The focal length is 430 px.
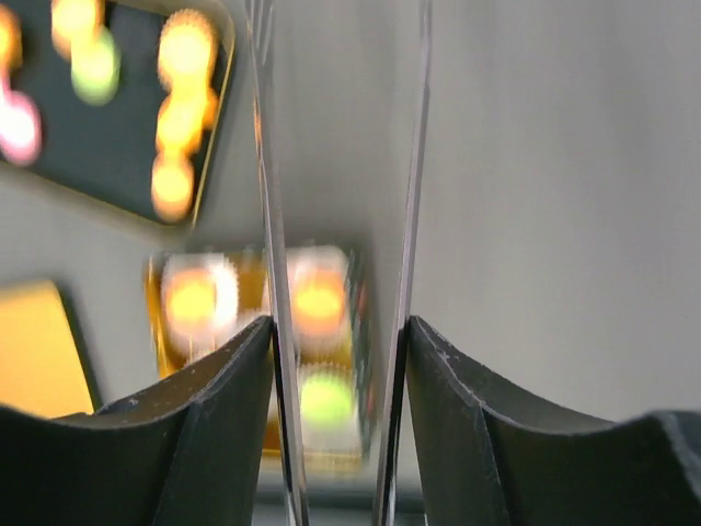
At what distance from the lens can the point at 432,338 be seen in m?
0.12

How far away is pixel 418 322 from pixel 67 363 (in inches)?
17.46

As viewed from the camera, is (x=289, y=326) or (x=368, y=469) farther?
(x=368, y=469)

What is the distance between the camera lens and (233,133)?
1.151 feet

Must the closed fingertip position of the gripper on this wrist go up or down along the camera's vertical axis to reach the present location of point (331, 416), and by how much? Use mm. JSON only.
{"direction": "down", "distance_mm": 103}

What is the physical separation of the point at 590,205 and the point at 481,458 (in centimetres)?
28.5

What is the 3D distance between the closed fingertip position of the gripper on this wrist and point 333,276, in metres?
0.18

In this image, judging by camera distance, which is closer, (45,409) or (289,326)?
(289,326)

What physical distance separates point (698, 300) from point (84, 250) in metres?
0.51

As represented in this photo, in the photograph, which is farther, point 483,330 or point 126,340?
point 126,340

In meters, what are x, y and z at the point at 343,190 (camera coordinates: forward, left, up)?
(0.338, 0.006, 0.060)

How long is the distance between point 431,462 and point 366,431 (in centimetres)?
27.6

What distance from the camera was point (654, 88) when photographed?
0.907 feet

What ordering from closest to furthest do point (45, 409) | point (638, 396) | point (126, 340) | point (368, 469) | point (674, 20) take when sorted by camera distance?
point (674, 20) < point (638, 396) < point (368, 469) < point (126, 340) < point (45, 409)

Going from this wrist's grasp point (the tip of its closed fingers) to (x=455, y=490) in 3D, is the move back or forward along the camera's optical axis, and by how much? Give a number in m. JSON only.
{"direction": "back", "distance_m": 0.068}

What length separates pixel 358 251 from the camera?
34.4 cm

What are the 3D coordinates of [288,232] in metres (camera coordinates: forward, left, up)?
(0.355, 0.051, 0.028)

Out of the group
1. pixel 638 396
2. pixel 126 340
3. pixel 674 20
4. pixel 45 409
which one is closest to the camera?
pixel 674 20

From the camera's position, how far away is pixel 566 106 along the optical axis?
0.29 metres

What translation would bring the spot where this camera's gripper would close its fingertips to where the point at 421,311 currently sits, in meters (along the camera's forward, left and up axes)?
(0.191, -0.060, -0.016)

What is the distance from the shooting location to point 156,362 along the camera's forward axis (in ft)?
1.35

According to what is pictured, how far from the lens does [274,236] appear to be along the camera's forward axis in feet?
1.17

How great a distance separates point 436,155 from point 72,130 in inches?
12.77

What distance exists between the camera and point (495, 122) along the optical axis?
0.993 ft

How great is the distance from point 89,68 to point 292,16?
0.594ft

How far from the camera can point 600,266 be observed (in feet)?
0.99

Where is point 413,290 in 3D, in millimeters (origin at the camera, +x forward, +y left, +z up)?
(339, -50, -19)
